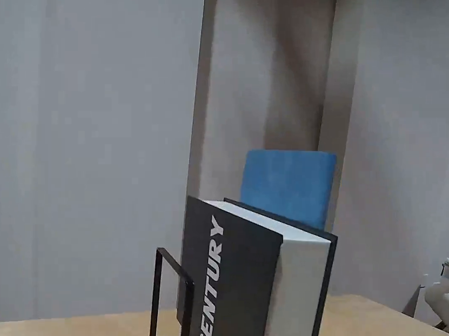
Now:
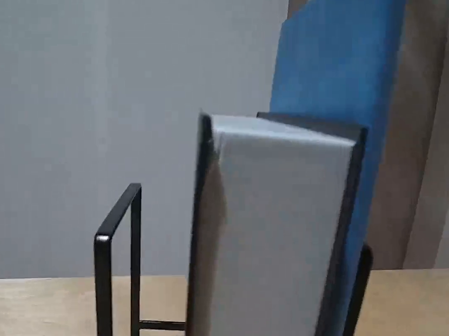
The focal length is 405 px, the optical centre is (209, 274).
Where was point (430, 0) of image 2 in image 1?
[311, 71]
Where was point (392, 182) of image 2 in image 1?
hidden
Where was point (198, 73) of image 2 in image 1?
[120, 135]
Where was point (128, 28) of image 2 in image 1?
[58, 93]
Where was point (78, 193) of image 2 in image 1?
[2, 242]
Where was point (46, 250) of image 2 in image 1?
out of view
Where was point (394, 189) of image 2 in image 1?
hidden
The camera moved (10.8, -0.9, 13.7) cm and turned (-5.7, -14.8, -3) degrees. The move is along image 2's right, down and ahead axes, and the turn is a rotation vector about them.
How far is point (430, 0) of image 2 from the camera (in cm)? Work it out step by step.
Same point in image 1: (311, 71)
Lens distortion: too large to triangulate
Estimated depth: about 141.1 cm
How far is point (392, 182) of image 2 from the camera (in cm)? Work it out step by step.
Same point in image 1: hidden, so can't triangulate
Estimated depth: about 166.7 cm
